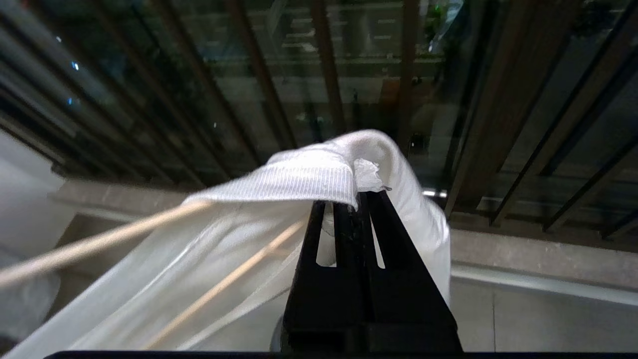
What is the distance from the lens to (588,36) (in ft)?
1.397

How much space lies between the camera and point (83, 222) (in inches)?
59.63

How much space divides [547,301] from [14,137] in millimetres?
1944

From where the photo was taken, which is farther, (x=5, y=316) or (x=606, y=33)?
(x=5, y=316)

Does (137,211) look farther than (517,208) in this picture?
Yes

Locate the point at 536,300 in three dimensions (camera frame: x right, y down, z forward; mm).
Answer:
(702, 393, 1033)

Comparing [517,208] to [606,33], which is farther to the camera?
[517,208]

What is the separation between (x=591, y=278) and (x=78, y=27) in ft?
4.320

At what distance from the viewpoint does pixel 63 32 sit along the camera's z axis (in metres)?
0.639

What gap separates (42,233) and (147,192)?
0.563 metres

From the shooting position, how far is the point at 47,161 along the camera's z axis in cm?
130.3

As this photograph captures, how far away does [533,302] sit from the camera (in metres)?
1.032

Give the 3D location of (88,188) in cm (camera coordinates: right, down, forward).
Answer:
(-100.6, 3.5, 136.6)

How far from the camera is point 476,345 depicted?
3.320 feet

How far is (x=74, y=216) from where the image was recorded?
1496mm

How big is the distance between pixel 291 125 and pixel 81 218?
4.450ft

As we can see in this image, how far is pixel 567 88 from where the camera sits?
504mm

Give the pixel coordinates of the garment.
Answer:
[299,180]
